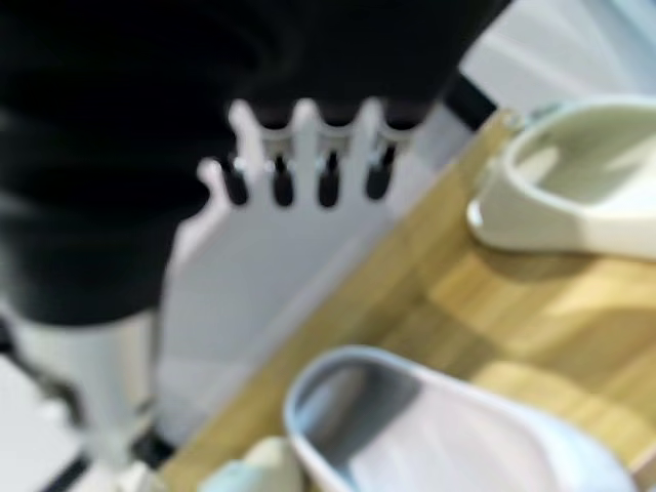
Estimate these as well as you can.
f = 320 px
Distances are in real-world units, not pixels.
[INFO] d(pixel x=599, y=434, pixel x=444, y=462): 8 cm
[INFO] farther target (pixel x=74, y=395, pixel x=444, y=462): pixel x=444, y=462
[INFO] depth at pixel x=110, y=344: 9 cm
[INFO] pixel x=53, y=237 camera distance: 6 cm
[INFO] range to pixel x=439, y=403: 17 cm
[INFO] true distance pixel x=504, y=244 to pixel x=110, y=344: 25 cm
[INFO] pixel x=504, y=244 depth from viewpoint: 24 cm
